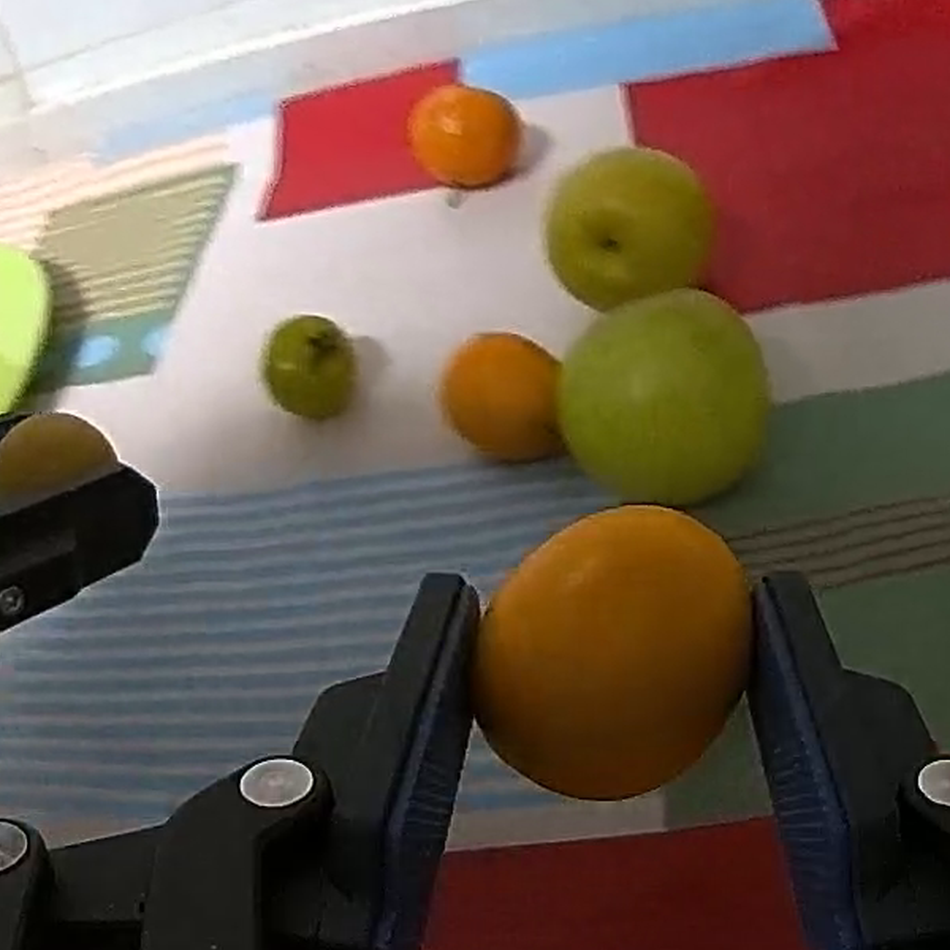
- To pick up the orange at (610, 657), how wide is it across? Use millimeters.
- Approximately 31 mm.
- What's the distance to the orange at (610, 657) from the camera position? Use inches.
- Depth: 4.1 in.
